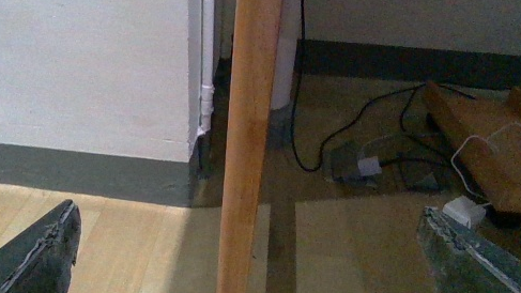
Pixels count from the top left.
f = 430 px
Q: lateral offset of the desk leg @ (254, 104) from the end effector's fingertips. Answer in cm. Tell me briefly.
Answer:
Around 3.1 cm to the right.
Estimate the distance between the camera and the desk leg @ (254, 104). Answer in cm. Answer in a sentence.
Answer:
It's 38.8 cm away.
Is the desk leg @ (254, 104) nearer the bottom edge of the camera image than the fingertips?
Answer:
No.
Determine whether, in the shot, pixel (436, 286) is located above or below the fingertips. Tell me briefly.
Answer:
Pixel (436, 286) appears below the fingertips in the shot.
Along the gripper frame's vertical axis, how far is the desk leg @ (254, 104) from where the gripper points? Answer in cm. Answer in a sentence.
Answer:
Shift 10.4 cm down.
